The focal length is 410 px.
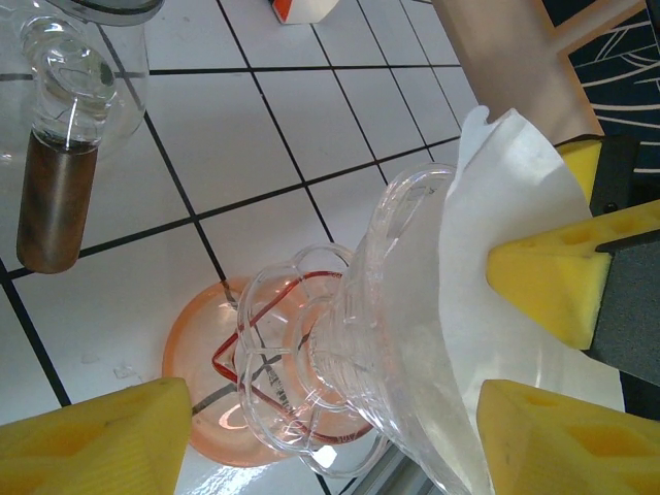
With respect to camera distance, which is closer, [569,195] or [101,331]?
[569,195]

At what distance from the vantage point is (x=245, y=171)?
288 millimetres

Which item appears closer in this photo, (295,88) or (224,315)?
(224,315)

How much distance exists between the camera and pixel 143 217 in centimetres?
23.2

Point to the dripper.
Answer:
[345,341]

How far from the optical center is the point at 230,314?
0.815 ft

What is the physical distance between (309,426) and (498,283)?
9.2 cm

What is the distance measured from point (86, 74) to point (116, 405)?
0.105 meters

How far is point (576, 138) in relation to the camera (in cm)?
20.9

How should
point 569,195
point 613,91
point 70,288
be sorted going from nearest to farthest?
point 569,195
point 70,288
point 613,91

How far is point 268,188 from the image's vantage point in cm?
29.7

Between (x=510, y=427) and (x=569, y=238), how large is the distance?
7.6cm

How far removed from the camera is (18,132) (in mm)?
204

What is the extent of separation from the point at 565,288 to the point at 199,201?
0.209 meters

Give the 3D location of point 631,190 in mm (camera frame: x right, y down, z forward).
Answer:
(144, -28, 191)

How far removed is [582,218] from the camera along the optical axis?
0.470 feet

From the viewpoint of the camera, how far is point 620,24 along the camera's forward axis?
1.705 feet

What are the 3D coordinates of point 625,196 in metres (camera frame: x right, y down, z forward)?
(0.141, -0.025, 0.192)
